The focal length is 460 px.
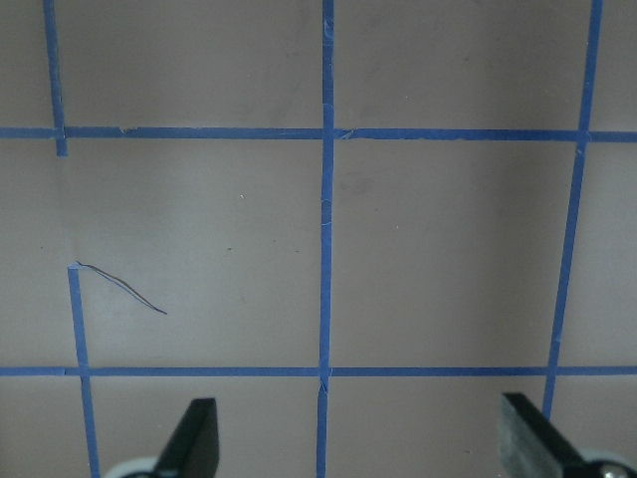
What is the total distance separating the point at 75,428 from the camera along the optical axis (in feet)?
1.607

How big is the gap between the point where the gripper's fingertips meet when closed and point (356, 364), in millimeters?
329

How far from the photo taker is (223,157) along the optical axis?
1.416 ft

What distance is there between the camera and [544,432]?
0.389 ft

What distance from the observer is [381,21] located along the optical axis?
0.408m

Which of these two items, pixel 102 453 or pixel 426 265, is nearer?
pixel 426 265

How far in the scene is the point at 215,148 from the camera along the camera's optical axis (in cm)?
42.9

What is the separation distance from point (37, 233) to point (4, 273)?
0.055 m

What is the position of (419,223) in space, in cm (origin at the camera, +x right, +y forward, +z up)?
(9.6, 44.9, 1.5)

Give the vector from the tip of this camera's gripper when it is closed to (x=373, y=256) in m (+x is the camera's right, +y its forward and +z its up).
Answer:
(0.041, 0.295, 0.041)

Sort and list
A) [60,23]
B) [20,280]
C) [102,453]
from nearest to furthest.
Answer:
[60,23] → [20,280] → [102,453]

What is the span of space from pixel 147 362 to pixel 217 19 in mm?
338

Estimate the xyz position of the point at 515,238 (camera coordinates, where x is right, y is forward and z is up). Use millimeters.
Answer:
(191, 454, 1)

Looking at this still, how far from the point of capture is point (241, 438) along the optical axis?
1.627 ft

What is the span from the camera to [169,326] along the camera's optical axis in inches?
18.37

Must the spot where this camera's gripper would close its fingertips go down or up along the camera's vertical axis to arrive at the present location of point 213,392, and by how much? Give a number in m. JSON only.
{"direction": "down", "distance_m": 0.103}

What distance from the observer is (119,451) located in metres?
0.497

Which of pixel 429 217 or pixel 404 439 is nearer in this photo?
pixel 429 217

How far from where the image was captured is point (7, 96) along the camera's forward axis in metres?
0.416

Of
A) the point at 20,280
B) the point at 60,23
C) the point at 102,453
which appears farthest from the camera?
the point at 102,453

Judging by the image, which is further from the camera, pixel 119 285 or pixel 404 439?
pixel 404 439

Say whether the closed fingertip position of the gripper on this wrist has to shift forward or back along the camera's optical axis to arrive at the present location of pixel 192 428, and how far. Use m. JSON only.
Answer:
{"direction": "back", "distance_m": 0.036}

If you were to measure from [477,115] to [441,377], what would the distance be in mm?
267

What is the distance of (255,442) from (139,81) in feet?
1.251

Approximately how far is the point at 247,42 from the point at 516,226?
30.5cm

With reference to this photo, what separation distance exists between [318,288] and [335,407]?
5.28 inches

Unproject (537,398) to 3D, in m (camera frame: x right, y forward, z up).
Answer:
(0.232, 0.492, -0.170)
